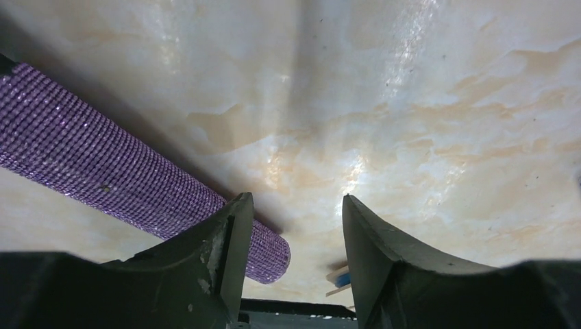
Report the depth difference of the surface at column 251, row 182 with respect to the surface at column 20, row 158. (Unit: centimeters) Round it. Leave out the unit.
7
I need to know which is nearer the camera, the surface at column 386, row 141 or the surface at column 372, row 216.
surface at column 372, row 216
What depth does the camera see the surface at column 566, row 28 at (centimeters)? Round it. Leave out the unit.
12
What distance is the surface at column 40, row 29 from the camera at (centimeters)? Round it. Leave out the unit.
12
How far is the surface at column 20, row 158 from the surface at column 372, row 216 (centimeters)? Round it. Leave out the unit.
15
quick q: the surface at column 299, row 32 under 20 cm from the cam? Yes or no?
Yes
